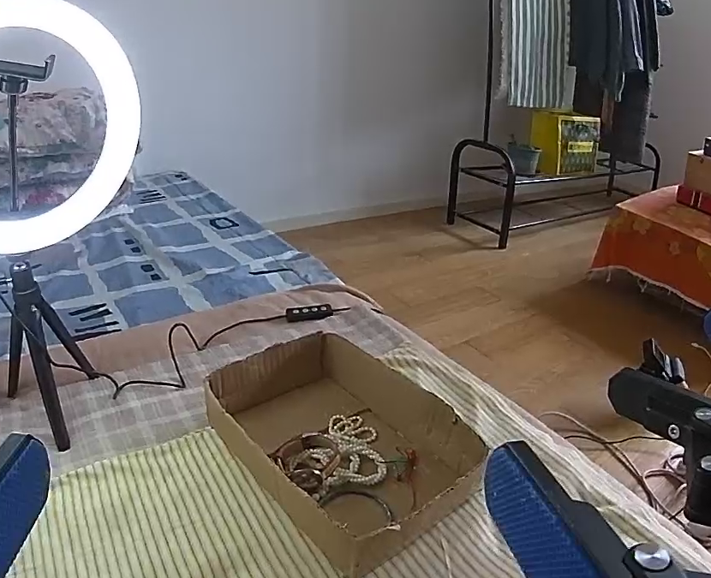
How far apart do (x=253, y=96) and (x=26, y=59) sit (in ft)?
4.84

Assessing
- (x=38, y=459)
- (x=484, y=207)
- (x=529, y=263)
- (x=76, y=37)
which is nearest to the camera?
(x=38, y=459)

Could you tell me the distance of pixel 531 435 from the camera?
548 mm

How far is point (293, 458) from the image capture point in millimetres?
487

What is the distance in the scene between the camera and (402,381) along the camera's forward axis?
1.763ft

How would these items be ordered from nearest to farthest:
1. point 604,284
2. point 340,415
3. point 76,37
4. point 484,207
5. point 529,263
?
point 76,37 → point 340,415 → point 604,284 → point 529,263 → point 484,207

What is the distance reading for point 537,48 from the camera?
75.24 inches

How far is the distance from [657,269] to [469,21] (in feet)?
4.50

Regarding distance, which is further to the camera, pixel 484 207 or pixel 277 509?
pixel 484 207

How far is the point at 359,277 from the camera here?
1.70m

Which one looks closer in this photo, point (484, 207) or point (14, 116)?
point (14, 116)

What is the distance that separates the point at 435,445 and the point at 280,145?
1.60 m

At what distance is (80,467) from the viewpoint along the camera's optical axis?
1.483ft

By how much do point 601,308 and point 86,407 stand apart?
4.976ft

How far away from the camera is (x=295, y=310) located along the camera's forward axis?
2.509ft

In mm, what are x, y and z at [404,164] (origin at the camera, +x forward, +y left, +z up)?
(2252, -223, 536)

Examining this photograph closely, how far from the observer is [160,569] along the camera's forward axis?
36.5 centimetres

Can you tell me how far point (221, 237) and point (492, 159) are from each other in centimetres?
147.1

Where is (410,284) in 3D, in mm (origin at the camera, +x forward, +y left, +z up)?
(1668, -176, 14)

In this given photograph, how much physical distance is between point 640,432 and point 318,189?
1.48m

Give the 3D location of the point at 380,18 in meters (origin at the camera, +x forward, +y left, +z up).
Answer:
(1.918, -0.137, 1.075)

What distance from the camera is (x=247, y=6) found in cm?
162.4

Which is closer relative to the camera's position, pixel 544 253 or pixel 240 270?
pixel 240 270
